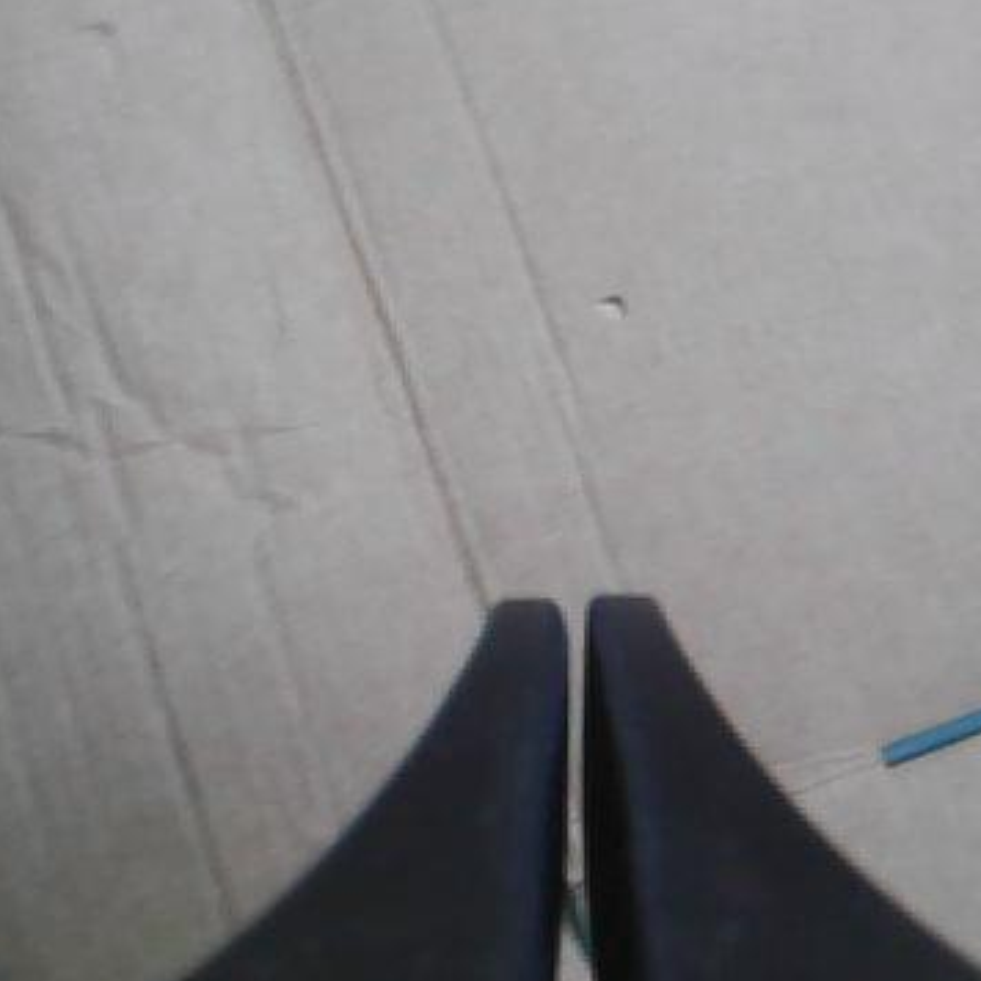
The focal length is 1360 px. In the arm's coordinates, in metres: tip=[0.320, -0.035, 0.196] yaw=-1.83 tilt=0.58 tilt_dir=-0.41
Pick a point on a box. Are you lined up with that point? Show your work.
Box: at (806, 161)
Going straight down, the gripper lands at: (518, 666)
Offset right in the picture ≈ 0.059 m
Offset up in the picture ≈ 0.095 m
Picture right, in the arm's axes = (cos(yaw), sin(yaw)) = (cos(-1.83), sin(-1.83)) = (-0.256, -0.967)
Picture up, in the arm's axes = (-sin(yaw), cos(yaw)) = (0.967, -0.256)
Move = offset right · picture right + offset up · picture up = 0.059 · (-0.256, -0.967) + 0.095 · (0.967, -0.256) = (0.077, -0.081) m
Target = tip + move = (0.320, -0.035) + (0.077, -0.081) = (0.397, -0.116) m
Distance to move = √(0.077² + (-0.081)²) = 0.112 m
Lined up (within 0.02 m)? 0.112 ≥ 0.02, so no
